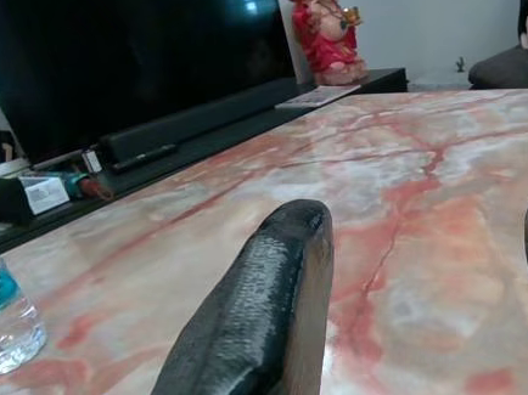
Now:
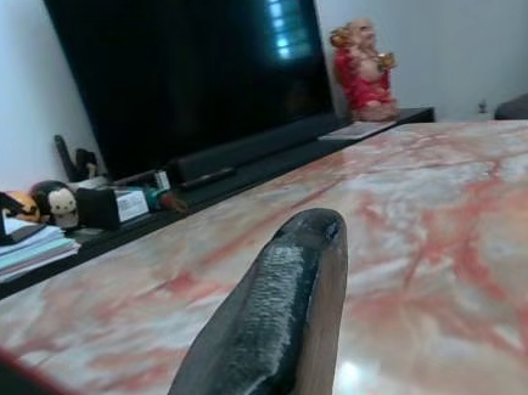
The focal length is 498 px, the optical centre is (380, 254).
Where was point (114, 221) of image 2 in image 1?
[25, 215]
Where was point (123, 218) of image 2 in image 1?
[37, 210]
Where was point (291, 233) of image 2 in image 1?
on the gripper
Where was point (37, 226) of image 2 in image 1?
out of view
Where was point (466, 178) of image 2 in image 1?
[397, 176]
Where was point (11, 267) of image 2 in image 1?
out of view
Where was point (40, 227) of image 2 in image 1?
out of view
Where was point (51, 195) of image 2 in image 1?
out of view
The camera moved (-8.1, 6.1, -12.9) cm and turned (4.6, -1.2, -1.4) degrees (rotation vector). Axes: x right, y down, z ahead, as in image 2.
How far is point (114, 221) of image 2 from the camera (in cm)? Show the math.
In image 1: (25, 215)
Lens distortion: small
Without the rotation = (25, 215) rotated by (-4.6, 1.2, 1.4) degrees = (42, 247)
Disparity in x = 42 - 114 = -72 px
Pixels from centre = 42 - 380 = -338 px
Depth = (focal length * move right - pixels from centre * move ahead) / disparity = (498 * (-8.1) - (-338) * (-12.9)) / (-72) = (-4033.8 - 4360.2) / (-72) = -8394 / (-72) = 116.6 cm
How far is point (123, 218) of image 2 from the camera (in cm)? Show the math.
In image 1: (37, 210)
Lens distortion: small
Without the rotation = (37, 210) rotated by (-4.6, 1.2, 1.4) degrees = (54, 242)
Disparity in x = 54 - 123 = -69 px
Pixels from centre = 54 - 380 = -326 px
Depth = (focal length * move right - pixels from centre * move ahead) / disparity = (498 * (-8.1) - (-326) * (-12.9)) / (-69) = (-4033.8 - 4205.4) / (-69) = -8239.2 / (-69) = 119.4 cm
